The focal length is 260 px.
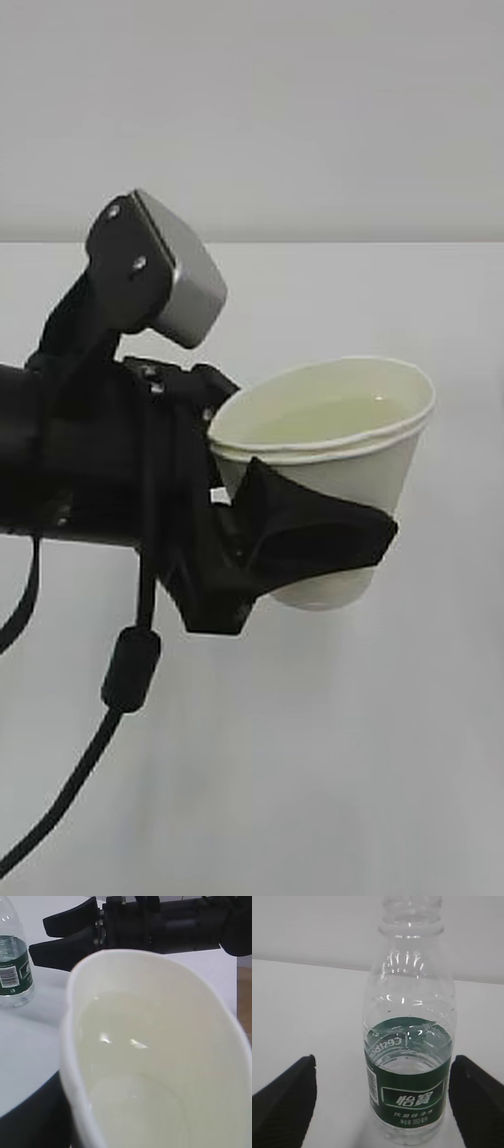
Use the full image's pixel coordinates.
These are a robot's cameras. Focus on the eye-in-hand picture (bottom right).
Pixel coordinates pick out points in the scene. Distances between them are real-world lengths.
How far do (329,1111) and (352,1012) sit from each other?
0.156 metres

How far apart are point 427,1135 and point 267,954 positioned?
499 millimetres

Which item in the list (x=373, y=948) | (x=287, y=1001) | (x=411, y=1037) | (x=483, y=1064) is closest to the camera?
(x=411, y=1037)

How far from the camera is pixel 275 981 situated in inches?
17.52

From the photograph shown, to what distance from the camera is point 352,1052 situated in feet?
0.952

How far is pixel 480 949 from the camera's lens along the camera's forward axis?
0.398 metres

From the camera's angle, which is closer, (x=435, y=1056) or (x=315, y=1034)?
(x=435, y=1056)

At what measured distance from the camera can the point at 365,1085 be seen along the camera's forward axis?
25.1cm

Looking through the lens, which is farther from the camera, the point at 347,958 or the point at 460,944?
the point at 347,958

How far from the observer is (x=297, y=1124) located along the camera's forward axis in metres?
0.100

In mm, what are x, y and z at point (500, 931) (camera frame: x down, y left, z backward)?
(-133, -180, -372)

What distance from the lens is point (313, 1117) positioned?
226mm

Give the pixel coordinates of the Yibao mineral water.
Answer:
(409, 1048)

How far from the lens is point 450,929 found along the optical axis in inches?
15.49

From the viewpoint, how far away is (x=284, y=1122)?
90 mm

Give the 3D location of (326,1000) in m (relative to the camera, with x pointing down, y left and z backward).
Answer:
(-0.032, 0.077, -0.386)

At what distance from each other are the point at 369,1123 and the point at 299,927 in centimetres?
39.4

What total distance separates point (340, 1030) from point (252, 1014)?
13.6 cm
